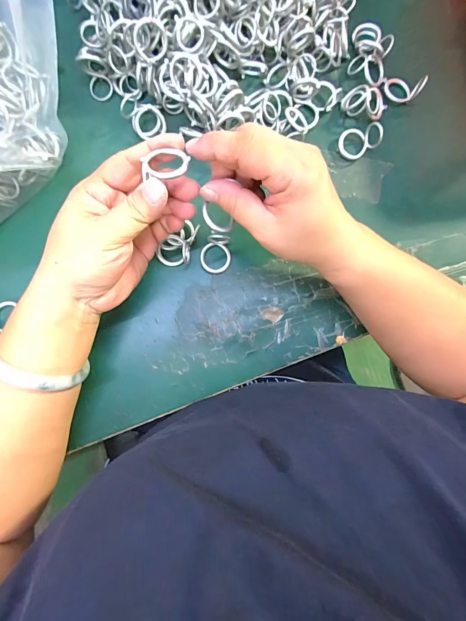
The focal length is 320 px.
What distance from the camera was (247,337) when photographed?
290mm

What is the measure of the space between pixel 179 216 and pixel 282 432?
16.0 centimetres

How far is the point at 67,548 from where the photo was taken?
161mm

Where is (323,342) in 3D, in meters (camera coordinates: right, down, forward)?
(0.083, 0.029, 0.297)

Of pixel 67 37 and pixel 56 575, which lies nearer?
pixel 56 575

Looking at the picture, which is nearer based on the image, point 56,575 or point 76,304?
point 56,575

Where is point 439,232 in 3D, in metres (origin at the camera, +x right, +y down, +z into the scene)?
(0.199, -0.075, 0.311)

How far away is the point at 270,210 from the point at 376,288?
0.095m

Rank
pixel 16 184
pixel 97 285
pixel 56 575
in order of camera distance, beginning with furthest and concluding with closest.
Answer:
pixel 16 184
pixel 97 285
pixel 56 575

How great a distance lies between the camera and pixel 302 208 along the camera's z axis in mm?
197

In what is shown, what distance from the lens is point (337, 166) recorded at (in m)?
0.311

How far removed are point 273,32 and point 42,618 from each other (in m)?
0.426

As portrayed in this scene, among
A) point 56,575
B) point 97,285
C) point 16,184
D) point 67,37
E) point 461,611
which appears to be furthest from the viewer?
point 67,37

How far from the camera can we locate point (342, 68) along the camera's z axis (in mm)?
318

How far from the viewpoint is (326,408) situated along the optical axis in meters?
0.203

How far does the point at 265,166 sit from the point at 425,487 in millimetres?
185

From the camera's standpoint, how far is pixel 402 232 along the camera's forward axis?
0.309 meters

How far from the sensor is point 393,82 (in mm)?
315

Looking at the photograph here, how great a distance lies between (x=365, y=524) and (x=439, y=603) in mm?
34

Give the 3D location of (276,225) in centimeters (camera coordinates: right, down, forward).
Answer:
(2.8, -5.6, 21.1)

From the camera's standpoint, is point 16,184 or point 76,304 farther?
point 16,184

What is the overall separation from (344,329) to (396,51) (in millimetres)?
293

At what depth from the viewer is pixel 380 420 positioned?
19.0cm
